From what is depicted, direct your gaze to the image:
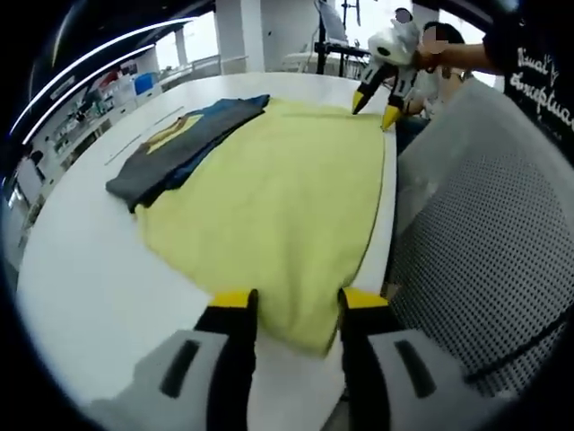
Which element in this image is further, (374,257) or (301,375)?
(374,257)

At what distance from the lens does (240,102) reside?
34.6 cm

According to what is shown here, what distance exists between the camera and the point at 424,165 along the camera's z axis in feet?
0.582

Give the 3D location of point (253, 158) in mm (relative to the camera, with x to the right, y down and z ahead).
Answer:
(-53, -68, 227)

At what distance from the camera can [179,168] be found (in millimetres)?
215

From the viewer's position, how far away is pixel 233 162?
0.223 metres

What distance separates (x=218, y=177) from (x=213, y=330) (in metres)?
0.178

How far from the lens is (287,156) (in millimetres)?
226

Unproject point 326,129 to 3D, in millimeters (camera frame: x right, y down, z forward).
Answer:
(48, -129, 273)

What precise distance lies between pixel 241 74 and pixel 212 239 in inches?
35.92

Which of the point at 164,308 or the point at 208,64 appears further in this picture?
the point at 208,64

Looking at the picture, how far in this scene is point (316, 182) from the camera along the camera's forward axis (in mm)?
196

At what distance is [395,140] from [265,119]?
0.221m

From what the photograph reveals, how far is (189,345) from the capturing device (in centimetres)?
5.2

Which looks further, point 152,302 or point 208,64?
point 208,64

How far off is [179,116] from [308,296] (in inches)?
19.97

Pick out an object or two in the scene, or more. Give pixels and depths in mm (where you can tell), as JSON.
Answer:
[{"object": "yellow garment", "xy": [279, 193], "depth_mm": 187}, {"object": "folded grey-and-blue garment", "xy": [179, 144], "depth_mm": 262}, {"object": "white table", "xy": [81, 260]}]

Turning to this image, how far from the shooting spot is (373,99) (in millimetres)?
402
